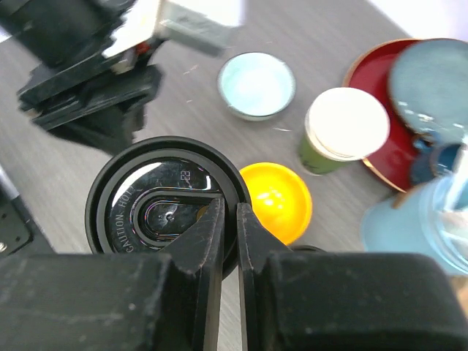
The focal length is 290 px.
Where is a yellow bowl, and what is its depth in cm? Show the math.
Position in the image: (280, 195)
Edges: (268, 163), (294, 240)
Size in the image = sqrt((294 - 268)^2 + (240 - 163)^2) = 81 px
True size ≈ 10.5 cm
Depth = focal length * true size / size in the image = 290 * 10.5 / 81 = 37.6 cm
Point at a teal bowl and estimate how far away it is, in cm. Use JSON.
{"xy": [256, 82], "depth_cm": 46.6}
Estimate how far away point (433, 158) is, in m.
0.397
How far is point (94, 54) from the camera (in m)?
0.156
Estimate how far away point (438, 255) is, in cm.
28.3
